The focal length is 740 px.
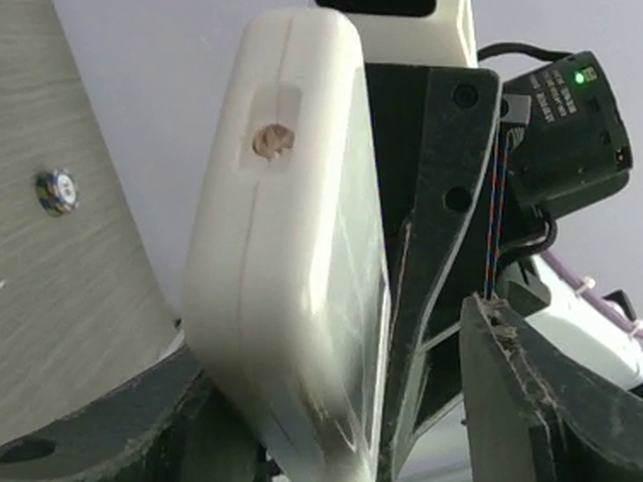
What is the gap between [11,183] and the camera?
621mm

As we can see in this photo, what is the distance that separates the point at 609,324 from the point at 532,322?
0.11 meters

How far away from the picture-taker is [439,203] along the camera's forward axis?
8.15 inches

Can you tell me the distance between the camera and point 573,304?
434mm

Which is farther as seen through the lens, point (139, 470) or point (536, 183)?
point (536, 183)

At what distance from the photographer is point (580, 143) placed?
0.958 feet

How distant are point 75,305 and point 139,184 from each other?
0.23 m

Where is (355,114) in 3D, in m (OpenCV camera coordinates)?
(0.005, -0.017, 0.099)

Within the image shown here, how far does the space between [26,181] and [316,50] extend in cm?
60.4

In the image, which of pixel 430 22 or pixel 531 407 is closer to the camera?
pixel 531 407

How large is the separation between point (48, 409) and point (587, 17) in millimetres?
650

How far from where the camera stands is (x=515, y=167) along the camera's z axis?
11.86 inches

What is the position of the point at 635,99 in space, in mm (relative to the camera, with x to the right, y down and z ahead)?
(352, -159, 790)

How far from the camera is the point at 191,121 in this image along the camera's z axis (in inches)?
33.08

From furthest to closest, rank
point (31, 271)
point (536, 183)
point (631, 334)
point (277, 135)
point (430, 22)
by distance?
point (31, 271) > point (631, 334) > point (536, 183) > point (430, 22) > point (277, 135)

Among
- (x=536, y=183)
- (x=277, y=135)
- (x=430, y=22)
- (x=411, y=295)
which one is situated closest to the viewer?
(x=277, y=135)

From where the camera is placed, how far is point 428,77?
0.721 feet

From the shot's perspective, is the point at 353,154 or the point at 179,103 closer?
the point at 353,154

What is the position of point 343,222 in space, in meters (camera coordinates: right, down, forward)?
(0.003, -0.002, 0.095)

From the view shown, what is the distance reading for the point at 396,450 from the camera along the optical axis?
177 millimetres

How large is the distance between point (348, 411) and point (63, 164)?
660 mm

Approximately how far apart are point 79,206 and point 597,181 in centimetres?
54.1

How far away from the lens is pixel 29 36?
719mm
